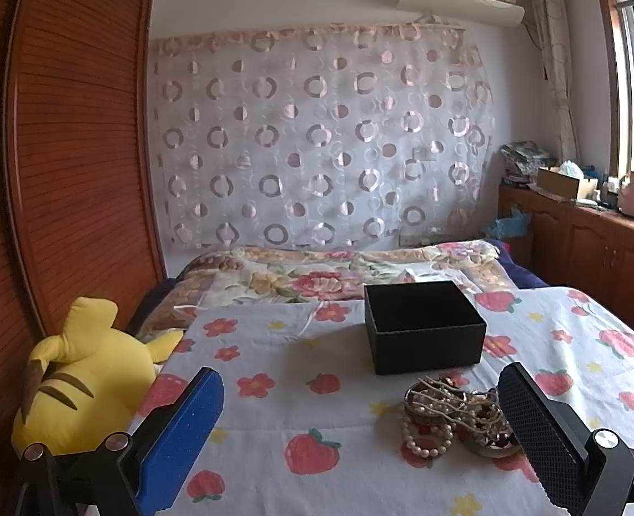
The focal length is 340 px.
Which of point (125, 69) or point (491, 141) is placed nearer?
point (125, 69)

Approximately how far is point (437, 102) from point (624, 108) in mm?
1233

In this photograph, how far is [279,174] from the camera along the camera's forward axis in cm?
210.4

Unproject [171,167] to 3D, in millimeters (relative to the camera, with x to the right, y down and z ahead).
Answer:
(-969, -596, 2061)

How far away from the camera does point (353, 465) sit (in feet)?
0.81

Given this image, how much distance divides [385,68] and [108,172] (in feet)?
5.61

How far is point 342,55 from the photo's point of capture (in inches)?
73.57

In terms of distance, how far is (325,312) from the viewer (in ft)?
1.66

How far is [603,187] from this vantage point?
1.39 metres

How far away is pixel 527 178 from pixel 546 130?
47.8 cm

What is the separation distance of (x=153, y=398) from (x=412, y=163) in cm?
207.8

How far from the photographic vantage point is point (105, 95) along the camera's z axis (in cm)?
85.6

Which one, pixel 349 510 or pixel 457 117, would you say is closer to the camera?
pixel 349 510

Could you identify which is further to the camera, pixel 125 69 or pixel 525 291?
pixel 125 69

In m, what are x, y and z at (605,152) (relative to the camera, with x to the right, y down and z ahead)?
(1.701, -0.673, 1.438)

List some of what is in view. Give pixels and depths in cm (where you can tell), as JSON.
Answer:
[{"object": "folded floral quilt", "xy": [339, 272], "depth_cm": 134.0}, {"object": "yellow plush toy", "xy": [79, 383], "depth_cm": 47.9}, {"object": "slatted wooden wardrobe", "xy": [56, 144]}]

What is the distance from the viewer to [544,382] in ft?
0.98

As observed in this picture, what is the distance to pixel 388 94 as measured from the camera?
1.95 meters
